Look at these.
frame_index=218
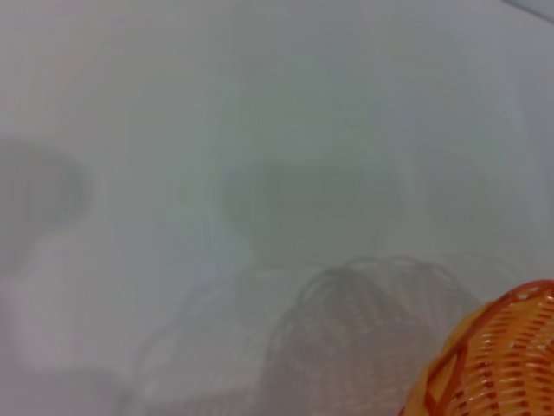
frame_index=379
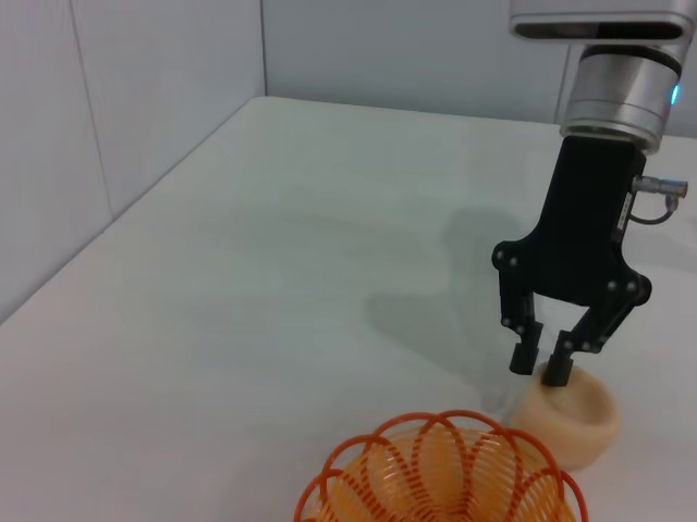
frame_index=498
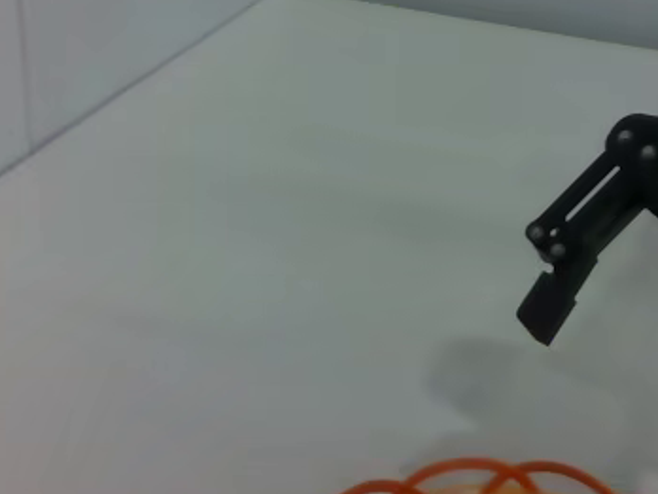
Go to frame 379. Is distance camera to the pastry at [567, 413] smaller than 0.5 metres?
Yes
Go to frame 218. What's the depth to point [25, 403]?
0.173 metres
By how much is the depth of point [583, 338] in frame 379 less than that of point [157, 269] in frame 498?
0.187 metres
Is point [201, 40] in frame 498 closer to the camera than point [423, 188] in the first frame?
No
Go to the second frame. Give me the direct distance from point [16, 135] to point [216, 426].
0.238 metres
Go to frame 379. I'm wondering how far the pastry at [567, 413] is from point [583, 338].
0.044 metres
